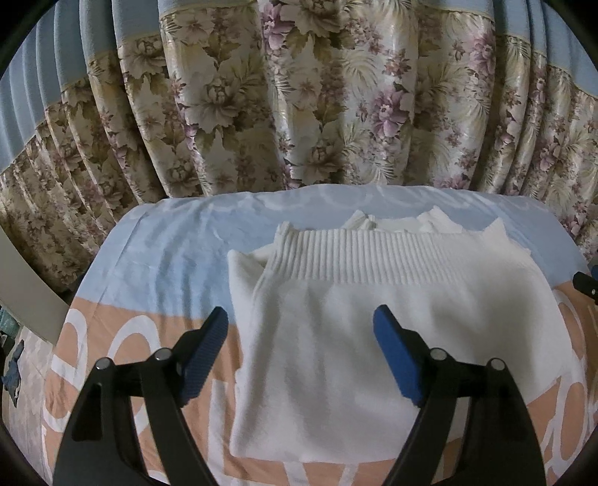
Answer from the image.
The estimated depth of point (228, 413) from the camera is 16.1 centimeters.
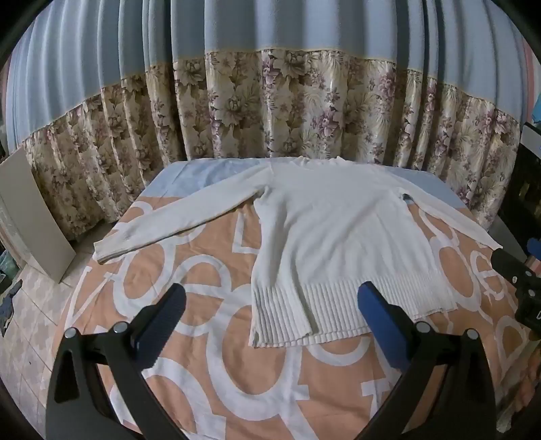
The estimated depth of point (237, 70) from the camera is 65.1 centimeters.
